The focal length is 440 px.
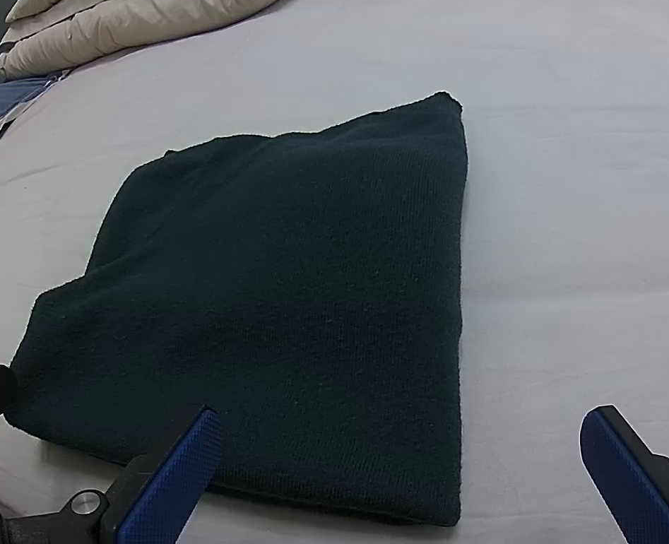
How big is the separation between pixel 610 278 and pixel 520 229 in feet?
0.203

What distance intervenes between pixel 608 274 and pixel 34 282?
1.407 ft

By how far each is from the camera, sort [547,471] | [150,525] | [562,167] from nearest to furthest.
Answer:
[150,525]
[547,471]
[562,167]

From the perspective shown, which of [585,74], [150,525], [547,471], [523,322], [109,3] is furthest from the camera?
[109,3]

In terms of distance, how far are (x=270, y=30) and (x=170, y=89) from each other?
7.80 inches

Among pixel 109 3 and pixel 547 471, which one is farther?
pixel 109 3

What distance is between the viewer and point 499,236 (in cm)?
24.3

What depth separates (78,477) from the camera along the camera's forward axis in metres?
0.179

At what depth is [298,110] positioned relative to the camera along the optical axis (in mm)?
404

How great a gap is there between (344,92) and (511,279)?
28.2cm

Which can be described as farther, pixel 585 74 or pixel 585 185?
pixel 585 74

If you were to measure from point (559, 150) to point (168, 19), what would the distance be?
2.497ft

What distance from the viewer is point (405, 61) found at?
455mm

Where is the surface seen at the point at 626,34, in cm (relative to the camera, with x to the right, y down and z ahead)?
(42.2, -37.6, 48.4)

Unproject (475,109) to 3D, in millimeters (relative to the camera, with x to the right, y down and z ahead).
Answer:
(118, -143, 348)

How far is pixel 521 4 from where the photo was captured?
1.920ft

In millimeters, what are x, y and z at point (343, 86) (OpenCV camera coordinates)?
(4, -192, 428)

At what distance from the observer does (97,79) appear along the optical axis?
0.696m

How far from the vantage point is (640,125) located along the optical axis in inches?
12.07

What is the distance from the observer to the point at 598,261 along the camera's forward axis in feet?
0.714

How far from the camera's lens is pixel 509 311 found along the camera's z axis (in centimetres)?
20.6

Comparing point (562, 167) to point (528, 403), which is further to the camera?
point (562, 167)

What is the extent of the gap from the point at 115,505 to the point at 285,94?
1.433ft
